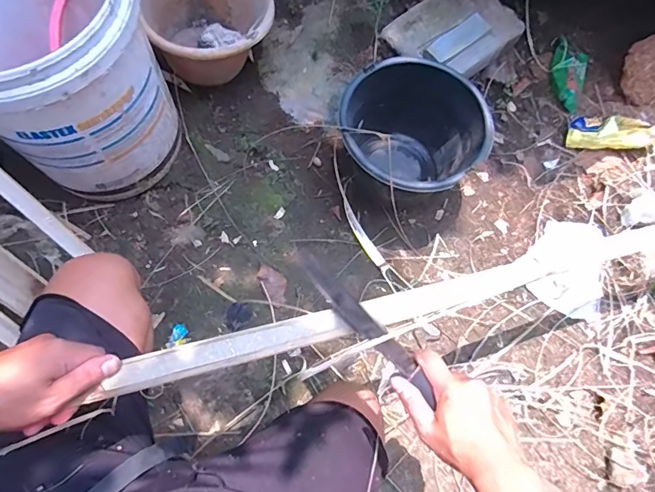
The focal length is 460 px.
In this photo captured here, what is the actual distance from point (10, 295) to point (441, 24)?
3.306 ft

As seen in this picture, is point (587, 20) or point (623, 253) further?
point (587, 20)

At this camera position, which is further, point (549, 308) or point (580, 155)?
point (580, 155)

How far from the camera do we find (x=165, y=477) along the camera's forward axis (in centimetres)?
53.3

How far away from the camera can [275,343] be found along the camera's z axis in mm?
491

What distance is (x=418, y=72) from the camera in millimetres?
873

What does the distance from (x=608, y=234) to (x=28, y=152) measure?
1103mm

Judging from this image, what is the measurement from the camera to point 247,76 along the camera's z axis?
1.032m

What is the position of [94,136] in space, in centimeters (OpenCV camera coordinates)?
(-35.7, -16.7, 70.4)

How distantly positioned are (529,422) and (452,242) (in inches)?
14.77

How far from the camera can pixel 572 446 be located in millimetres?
856

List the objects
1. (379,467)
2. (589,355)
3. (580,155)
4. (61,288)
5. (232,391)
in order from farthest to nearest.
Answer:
(580,155)
(589,355)
(232,391)
(379,467)
(61,288)

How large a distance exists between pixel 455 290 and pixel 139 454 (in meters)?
0.421

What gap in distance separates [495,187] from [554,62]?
0.355 meters

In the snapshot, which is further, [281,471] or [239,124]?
[239,124]

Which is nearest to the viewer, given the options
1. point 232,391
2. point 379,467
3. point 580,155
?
point 379,467

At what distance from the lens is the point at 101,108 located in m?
0.660

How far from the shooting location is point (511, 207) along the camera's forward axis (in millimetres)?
1022

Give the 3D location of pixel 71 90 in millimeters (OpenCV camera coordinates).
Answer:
(-330, -200, 593)

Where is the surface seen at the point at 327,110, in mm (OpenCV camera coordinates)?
(-1, -311, 1056)

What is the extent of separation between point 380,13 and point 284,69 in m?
0.278

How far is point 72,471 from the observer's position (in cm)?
49.3

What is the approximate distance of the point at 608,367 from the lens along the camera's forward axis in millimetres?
916
